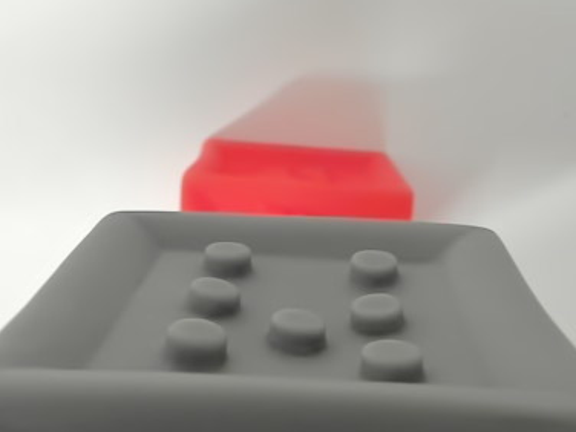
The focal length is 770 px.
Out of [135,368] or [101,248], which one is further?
[101,248]

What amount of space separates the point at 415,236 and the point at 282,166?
0.375ft

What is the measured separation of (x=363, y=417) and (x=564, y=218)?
0.602 feet

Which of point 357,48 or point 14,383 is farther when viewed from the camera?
point 357,48

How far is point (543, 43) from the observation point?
221 millimetres

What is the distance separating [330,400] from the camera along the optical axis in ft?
0.223

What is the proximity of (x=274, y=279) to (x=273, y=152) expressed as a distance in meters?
0.136

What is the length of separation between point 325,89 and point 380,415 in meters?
0.167

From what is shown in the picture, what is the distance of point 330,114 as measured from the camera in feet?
0.747

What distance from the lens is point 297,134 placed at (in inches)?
9.03

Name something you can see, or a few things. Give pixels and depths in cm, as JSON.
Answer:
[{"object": "grey cube", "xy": [290, 418], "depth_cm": 6.8}, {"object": "red cube", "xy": [297, 181], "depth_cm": 18.7}]

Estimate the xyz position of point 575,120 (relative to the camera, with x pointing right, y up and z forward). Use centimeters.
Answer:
(8.3, 2.8, 22.7)

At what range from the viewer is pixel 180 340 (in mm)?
74

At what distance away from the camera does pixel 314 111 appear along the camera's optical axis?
0.747 ft

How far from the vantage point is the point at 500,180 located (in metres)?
0.231

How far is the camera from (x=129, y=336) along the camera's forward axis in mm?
78

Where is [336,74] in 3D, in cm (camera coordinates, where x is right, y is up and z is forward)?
(1.4, 4.1, 22.5)

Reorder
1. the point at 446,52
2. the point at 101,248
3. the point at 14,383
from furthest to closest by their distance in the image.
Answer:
the point at 446,52 > the point at 101,248 > the point at 14,383
